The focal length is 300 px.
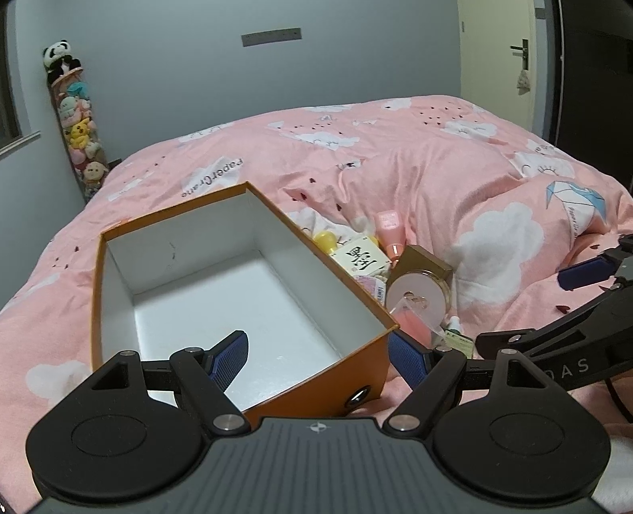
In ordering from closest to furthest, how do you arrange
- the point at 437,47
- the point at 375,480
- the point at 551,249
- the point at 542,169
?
the point at 375,480 < the point at 551,249 < the point at 542,169 < the point at 437,47

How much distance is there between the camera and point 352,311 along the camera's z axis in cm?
25.0

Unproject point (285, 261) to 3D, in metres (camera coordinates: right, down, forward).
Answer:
(-0.038, 0.005, 0.361)

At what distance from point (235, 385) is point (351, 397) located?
131 mm

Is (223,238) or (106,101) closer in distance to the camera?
(223,238)

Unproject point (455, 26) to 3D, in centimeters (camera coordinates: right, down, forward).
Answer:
(120.9, -203.1, 182.7)

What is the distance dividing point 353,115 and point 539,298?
1.089m

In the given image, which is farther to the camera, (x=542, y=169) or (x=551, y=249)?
(x=542, y=169)

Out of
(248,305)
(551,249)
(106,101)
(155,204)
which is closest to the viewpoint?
(551,249)

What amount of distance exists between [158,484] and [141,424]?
0.019 m

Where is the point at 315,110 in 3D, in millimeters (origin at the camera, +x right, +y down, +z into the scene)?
(-7, -650, 1217)

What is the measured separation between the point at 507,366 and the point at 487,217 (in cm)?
31.2

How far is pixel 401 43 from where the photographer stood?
1864 millimetres

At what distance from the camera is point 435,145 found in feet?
1.562

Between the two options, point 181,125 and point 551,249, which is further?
point 181,125

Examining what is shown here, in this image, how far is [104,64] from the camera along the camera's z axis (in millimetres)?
1338

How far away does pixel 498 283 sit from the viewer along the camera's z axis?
0.971 ft

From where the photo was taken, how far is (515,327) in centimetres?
24.1

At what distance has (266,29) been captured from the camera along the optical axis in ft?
5.248

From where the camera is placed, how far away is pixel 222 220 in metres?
0.396

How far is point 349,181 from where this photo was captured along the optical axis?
1.701 ft

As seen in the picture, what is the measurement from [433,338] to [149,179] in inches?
29.74

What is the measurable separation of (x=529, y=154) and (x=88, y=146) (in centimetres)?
231.3
